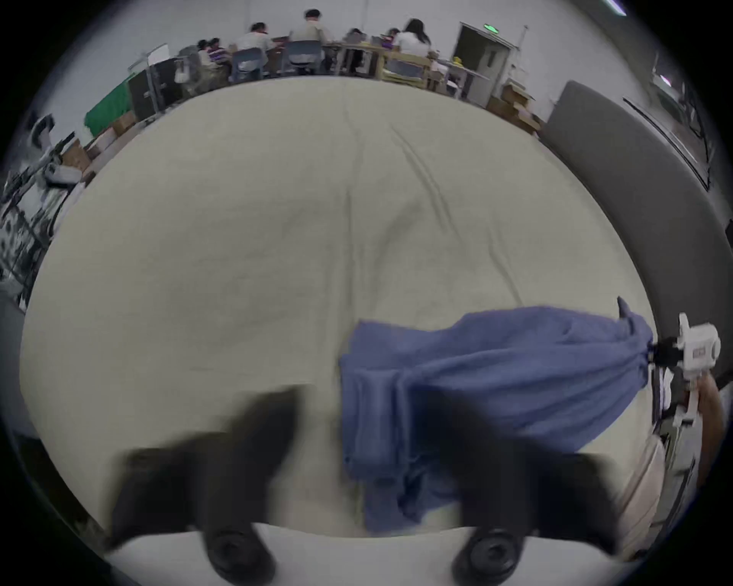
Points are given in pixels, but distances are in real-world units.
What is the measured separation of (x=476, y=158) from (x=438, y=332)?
1.230ft

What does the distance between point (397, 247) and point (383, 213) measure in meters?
0.05

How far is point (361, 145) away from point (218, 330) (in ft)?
1.00

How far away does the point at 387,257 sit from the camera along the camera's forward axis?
188mm

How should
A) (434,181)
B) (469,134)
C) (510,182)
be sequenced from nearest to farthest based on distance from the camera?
(434,181)
(510,182)
(469,134)

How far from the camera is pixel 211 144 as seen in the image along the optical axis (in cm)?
25.8

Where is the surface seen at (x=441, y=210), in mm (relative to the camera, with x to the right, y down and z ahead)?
(87, -98, 231)

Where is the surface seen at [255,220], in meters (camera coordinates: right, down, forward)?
(-0.110, -0.073, 0.188)

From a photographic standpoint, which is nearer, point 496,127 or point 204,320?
point 204,320

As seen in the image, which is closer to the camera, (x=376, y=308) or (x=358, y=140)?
(x=376, y=308)

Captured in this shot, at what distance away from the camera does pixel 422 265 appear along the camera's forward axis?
190 mm

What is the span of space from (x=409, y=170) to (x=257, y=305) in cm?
25.1

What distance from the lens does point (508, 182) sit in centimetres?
31.7

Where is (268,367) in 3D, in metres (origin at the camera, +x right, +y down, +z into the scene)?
(-0.068, 0.051, 0.135)

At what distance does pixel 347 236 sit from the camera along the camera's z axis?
0.19 m

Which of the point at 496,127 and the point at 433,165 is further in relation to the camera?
the point at 496,127

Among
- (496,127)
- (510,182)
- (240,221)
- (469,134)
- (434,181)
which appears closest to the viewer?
(240,221)

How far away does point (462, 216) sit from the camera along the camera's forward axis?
23.3 centimetres

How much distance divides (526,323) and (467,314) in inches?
2.93

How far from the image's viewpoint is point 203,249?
0.17 m

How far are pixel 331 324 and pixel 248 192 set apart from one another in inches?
7.17

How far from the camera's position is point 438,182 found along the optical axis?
0.26 meters

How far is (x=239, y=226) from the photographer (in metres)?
0.18
